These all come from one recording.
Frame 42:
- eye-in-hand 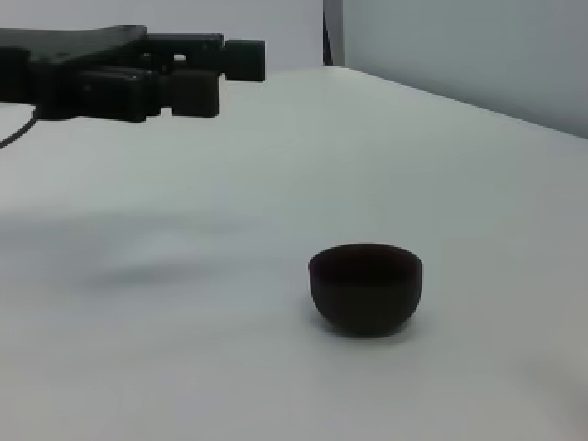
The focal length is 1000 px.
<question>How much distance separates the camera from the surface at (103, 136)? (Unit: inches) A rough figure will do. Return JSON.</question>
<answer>{"result_in": 31}</answer>
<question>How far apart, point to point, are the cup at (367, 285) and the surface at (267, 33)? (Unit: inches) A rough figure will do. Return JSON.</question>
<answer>{"result_in": 23}</answer>
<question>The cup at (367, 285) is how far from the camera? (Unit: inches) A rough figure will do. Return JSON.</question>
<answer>{"result_in": 17}</answer>
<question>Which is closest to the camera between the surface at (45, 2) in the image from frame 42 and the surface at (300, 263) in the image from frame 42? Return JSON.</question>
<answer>{"result": "surface at (300, 263) in the image from frame 42"}</answer>
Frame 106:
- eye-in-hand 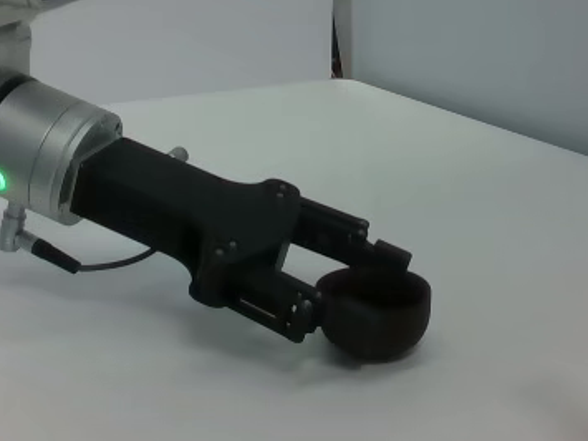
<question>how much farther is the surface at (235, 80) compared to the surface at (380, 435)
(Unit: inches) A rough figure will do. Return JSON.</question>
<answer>{"result_in": 23}</answer>
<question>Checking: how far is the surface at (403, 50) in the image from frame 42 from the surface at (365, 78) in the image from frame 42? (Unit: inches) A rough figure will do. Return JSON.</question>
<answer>{"result_in": 2}</answer>
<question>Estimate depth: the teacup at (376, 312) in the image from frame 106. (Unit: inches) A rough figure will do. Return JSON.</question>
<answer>{"result_in": 17}</answer>
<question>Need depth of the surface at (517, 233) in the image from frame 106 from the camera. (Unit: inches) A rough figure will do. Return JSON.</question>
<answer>{"result_in": 23}</answer>
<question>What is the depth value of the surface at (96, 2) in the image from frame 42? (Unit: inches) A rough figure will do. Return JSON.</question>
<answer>{"result_in": 35}</answer>
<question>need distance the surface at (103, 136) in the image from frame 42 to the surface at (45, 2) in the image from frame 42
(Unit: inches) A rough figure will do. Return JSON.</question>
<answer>{"result_in": 6}</answer>
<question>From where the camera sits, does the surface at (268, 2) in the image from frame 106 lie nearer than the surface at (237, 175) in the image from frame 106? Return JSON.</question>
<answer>{"result": false}</answer>
